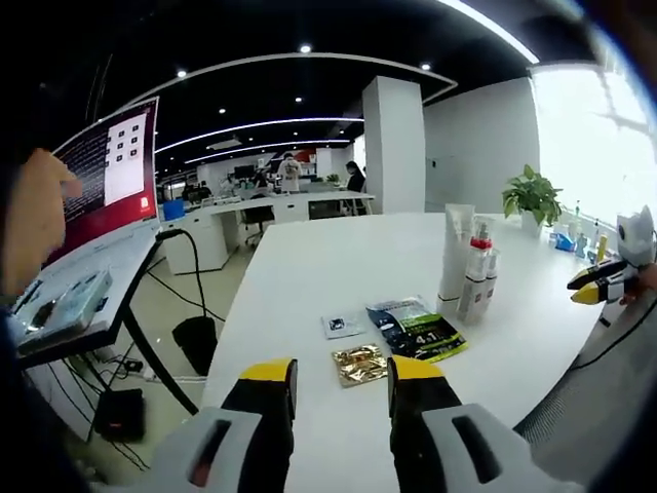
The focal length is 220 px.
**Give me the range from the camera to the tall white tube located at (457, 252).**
0.294 meters

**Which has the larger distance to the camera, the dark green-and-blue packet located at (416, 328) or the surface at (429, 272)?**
the surface at (429, 272)

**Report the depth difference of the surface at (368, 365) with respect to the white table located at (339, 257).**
-0.365 meters

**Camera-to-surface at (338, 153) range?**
4.960 meters

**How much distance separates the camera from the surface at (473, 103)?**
1.995 meters

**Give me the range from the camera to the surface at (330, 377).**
0.240 meters

